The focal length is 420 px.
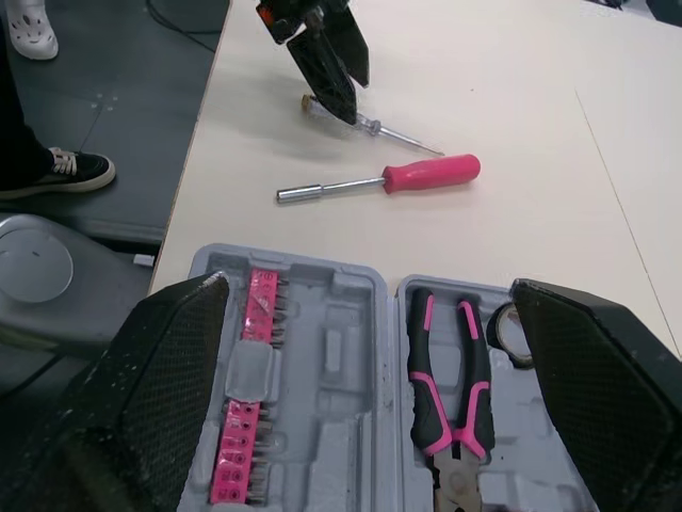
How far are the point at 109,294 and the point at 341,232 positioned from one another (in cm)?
21.1

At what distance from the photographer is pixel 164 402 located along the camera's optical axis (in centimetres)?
6.6

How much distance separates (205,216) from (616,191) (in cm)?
39.7

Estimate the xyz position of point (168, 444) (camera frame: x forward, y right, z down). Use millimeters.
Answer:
(68, -28, 30)

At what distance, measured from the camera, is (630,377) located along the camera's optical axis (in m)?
0.061

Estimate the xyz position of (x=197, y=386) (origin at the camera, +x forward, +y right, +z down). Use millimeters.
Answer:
(81, -28, 25)

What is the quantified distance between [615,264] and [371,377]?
0.870 ft

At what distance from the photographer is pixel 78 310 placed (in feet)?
1.087

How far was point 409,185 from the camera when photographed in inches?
13.26

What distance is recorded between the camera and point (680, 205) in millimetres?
434

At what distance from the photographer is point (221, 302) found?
99mm

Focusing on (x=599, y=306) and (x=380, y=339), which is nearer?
(x=599, y=306)

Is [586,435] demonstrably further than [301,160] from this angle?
No

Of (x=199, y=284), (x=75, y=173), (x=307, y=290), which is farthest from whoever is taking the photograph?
(x=75, y=173)

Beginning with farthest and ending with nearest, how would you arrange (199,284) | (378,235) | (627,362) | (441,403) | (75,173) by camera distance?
(75,173)
(378,235)
(441,403)
(199,284)
(627,362)

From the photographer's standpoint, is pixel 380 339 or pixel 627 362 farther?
pixel 380 339

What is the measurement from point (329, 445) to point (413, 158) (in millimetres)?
247

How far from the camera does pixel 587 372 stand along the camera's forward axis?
7.1 centimetres

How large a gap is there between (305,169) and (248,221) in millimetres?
69

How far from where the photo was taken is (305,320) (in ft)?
0.849

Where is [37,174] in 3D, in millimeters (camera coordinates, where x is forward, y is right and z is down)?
(952, -700, -197)

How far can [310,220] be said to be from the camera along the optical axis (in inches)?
12.21

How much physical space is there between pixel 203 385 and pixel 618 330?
7.7 centimetres
